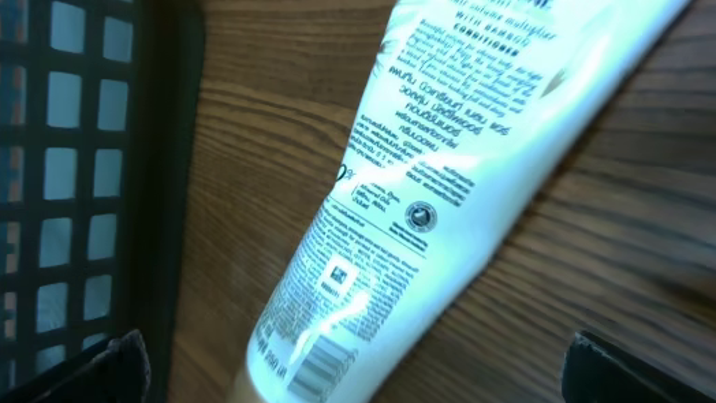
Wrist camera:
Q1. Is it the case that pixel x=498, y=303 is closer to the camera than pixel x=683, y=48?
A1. no

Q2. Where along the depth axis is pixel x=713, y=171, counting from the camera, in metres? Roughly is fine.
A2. I'd say 0.10 meters.

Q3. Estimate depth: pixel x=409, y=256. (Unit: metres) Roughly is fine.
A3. 0.12 meters from the camera.

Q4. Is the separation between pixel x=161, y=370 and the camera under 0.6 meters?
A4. yes

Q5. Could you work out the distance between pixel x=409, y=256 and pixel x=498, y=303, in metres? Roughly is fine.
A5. Best guess: 0.04 meters.

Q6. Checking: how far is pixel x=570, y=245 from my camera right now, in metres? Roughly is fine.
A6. The depth is 0.13 meters.

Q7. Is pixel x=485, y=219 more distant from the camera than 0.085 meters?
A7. yes

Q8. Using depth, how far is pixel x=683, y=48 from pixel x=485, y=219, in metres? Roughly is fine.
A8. Just about 0.06 meters.

